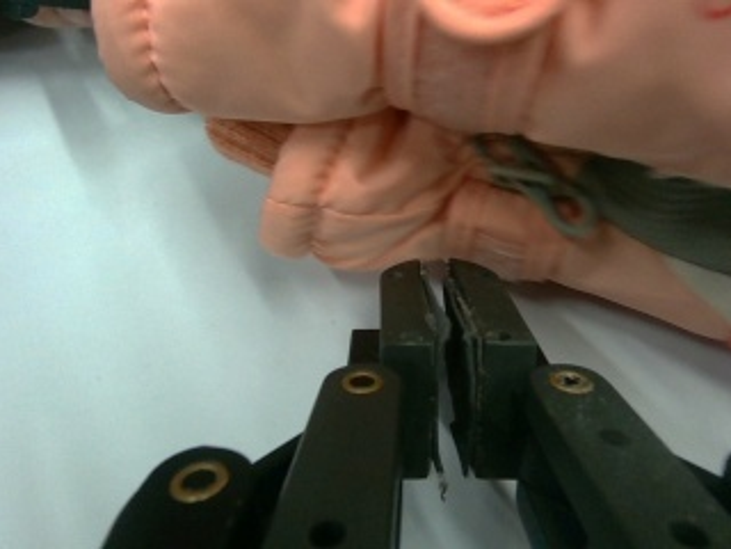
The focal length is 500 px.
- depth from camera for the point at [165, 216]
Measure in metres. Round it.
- Approx. 0.15 m
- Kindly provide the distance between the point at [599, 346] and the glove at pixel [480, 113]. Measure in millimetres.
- Approx. 58 mm
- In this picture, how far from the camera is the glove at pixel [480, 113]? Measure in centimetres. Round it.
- Approx. 9 cm
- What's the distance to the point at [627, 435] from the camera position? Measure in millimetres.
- Approx. 57 mm
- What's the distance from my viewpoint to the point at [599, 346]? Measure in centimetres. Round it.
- Approx. 11 cm
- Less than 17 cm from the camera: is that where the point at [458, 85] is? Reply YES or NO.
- YES
